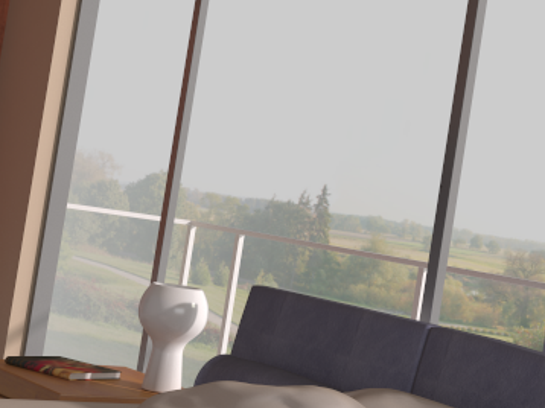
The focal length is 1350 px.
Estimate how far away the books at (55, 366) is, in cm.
443.8
